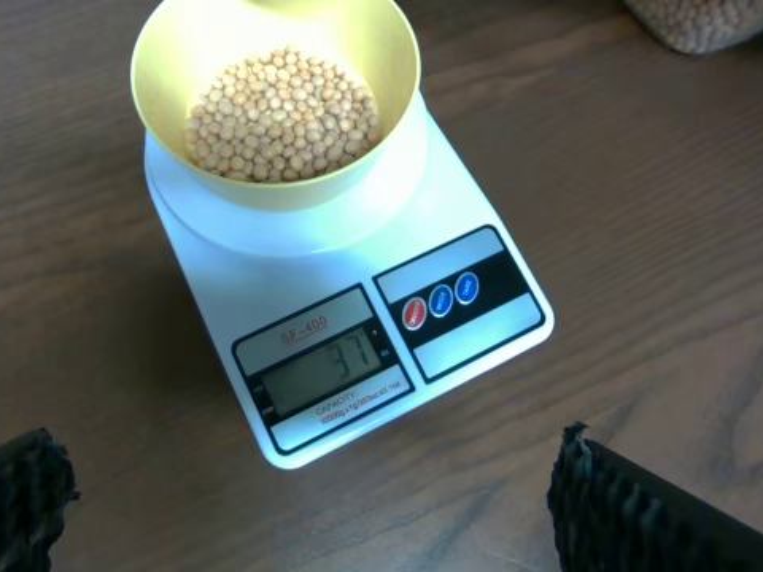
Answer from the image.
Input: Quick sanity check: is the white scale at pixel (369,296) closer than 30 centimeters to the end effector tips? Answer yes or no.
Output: yes
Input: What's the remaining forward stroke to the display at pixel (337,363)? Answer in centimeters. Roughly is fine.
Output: approximately 12 centimeters
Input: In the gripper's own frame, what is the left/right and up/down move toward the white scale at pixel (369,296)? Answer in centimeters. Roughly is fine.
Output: right: 3 centimeters, down: 4 centimeters
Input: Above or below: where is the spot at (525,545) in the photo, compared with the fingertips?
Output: below
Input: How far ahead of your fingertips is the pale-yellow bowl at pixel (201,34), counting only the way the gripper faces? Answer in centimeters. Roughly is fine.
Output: approximately 19 centimeters
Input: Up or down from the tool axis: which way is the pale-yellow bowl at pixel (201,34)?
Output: up
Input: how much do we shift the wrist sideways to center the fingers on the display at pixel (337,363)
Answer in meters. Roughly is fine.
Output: right: 0.01 meters
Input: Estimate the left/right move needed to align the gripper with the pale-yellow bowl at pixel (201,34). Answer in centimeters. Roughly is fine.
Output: left: 5 centimeters
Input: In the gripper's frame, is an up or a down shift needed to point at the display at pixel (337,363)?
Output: down
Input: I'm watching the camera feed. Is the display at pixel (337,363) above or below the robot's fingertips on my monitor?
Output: above
